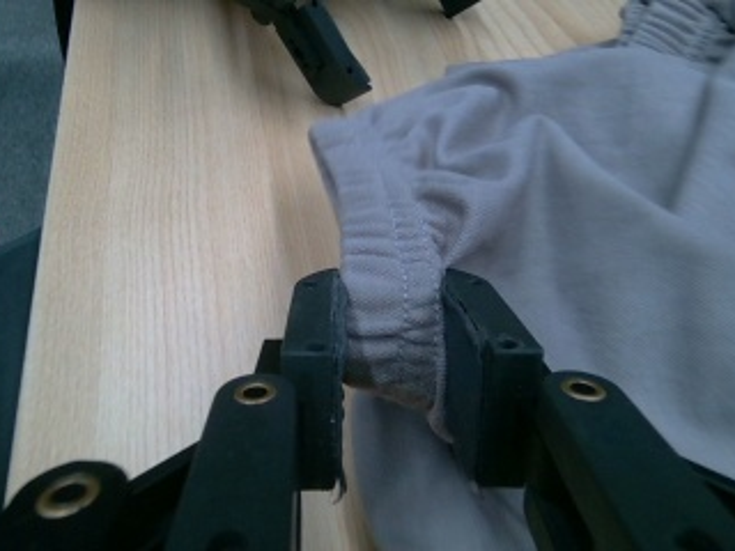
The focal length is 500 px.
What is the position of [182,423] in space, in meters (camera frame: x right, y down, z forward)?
(-0.053, 0.043, 0.142)

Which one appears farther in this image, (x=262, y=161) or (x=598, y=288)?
(x=262, y=161)

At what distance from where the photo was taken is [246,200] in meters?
0.19

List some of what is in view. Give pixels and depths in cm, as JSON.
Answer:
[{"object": "elastic waistband", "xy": [389, 301], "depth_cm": 10.5}]

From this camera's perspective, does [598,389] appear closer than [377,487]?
Yes

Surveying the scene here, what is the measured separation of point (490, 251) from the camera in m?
0.15

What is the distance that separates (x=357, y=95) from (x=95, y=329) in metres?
0.13

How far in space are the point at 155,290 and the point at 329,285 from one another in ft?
0.30

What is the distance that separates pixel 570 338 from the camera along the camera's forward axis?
141 mm

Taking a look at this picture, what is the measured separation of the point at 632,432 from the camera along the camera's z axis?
6.2 centimetres

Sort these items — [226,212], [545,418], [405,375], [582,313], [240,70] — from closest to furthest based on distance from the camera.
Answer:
[545,418], [405,375], [582,313], [226,212], [240,70]

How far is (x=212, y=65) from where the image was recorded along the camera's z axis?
23.1 centimetres

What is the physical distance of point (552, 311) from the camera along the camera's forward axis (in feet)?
0.49

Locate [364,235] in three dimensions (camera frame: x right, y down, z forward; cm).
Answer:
(-0.1, -1.0, 12.5)

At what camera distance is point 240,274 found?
17.1 centimetres

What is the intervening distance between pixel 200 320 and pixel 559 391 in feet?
0.40

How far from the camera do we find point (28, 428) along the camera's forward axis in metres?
0.14
